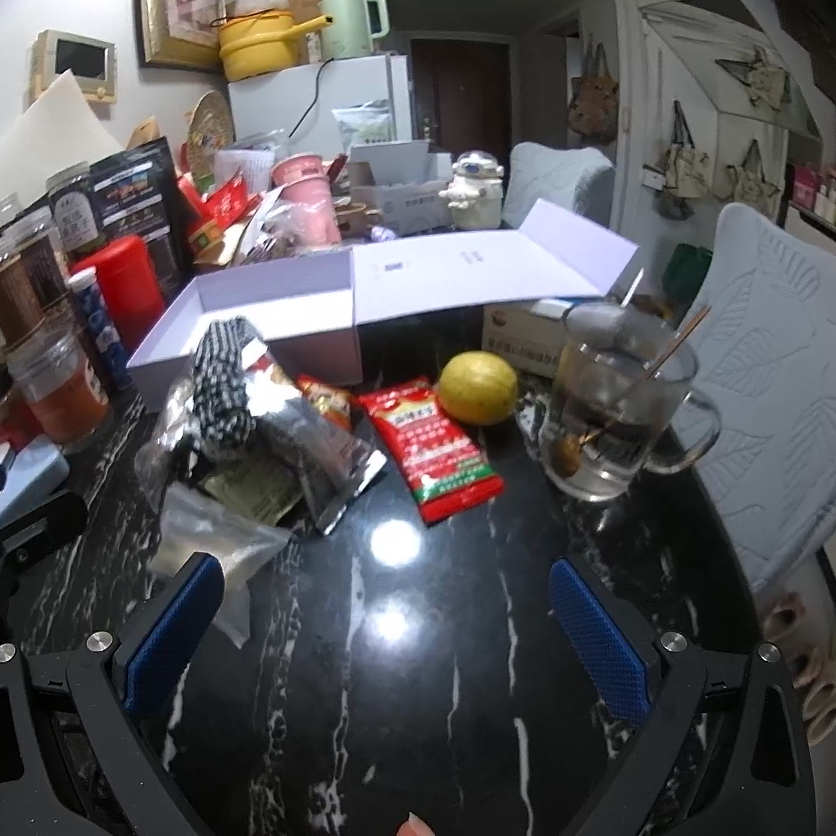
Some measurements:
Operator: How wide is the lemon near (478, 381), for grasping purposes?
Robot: 58 millimetres
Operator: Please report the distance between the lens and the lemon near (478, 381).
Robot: 267 millimetres
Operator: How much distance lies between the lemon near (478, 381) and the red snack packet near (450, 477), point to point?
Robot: 69 millimetres
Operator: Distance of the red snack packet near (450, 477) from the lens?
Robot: 256 millimetres
